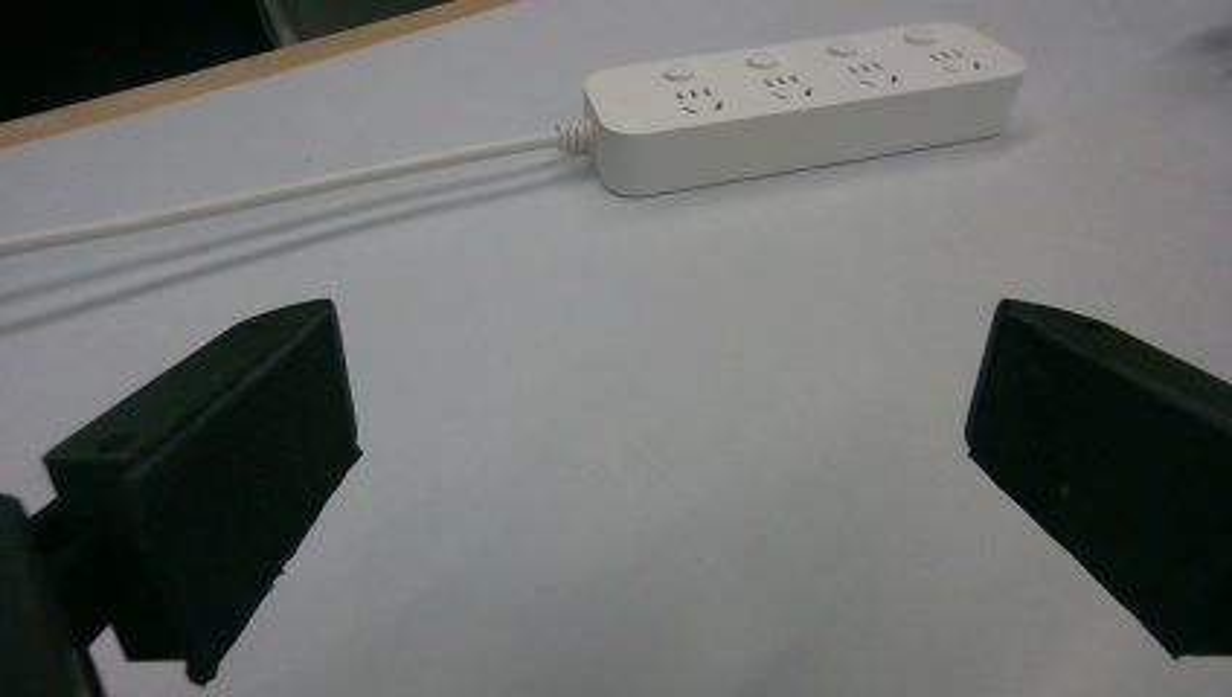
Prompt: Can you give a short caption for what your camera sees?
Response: White power strip on a pale tabletop, beyond open gripper jaws

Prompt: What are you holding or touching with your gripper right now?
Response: Nothing; the jaws are empty.

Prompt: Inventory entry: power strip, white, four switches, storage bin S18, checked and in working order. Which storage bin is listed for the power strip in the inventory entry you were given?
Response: The power strip is listed under storage bin S18.

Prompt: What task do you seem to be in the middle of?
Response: I can't tell for certain, but I may be about to reach for or press something on the white power strip.

Prompt: What is the longest dimension of the power strip seen at (800, 100)? A rough figure will do. Say it as you would aloud.
Response: twenty centimetres

